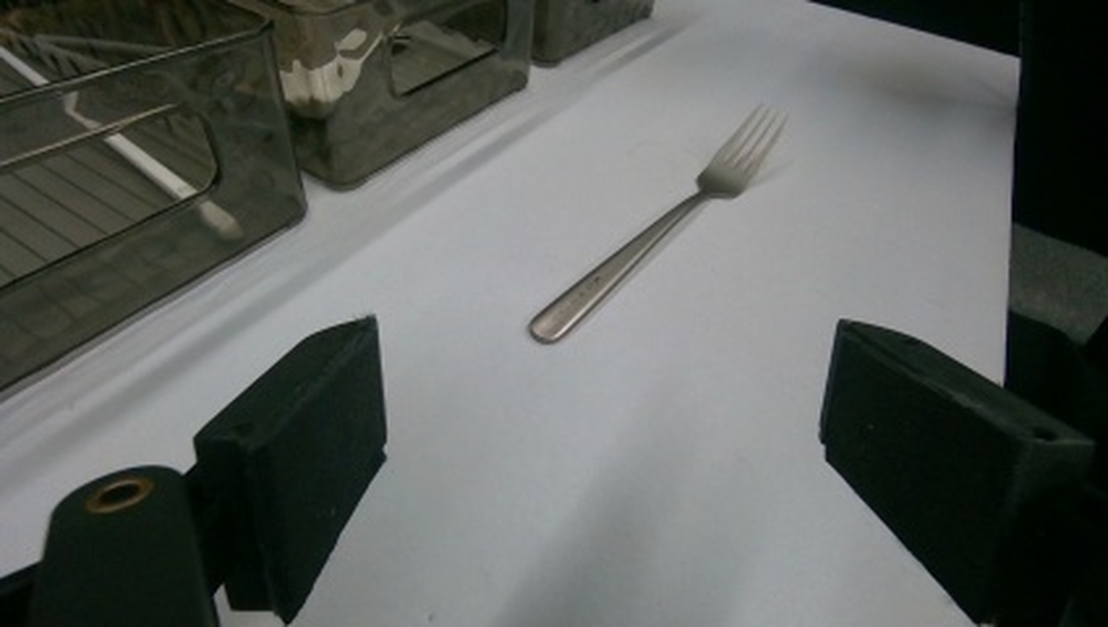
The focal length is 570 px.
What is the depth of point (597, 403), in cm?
19.0
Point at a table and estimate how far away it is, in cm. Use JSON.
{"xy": [785, 262], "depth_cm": 25.2}
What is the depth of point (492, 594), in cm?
14.6
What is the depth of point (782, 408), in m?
0.197
